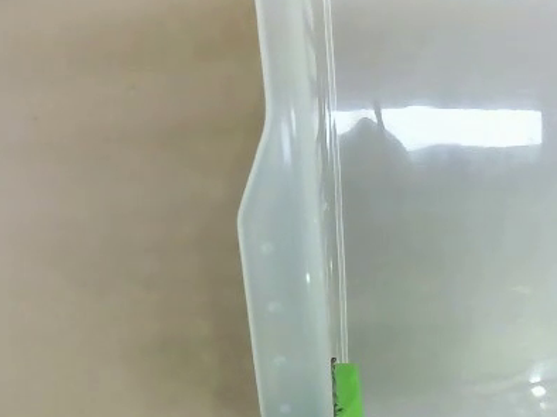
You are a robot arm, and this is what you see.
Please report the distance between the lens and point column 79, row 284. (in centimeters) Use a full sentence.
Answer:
The distance between the lens and point column 79, row 284 is 16.7 cm.
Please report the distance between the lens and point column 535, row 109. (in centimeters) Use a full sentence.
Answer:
The distance between the lens and point column 535, row 109 is 16.0 cm.
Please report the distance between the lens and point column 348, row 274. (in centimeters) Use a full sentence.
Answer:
The distance between the lens and point column 348, row 274 is 17.2 cm.
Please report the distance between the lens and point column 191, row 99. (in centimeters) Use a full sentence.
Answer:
The distance between the lens and point column 191, row 99 is 15.8 cm.
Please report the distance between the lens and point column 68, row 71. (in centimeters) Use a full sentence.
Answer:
The distance between the lens and point column 68, row 71 is 15.4 cm.
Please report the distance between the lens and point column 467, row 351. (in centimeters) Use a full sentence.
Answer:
The distance between the lens and point column 467, row 351 is 17.8 cm.
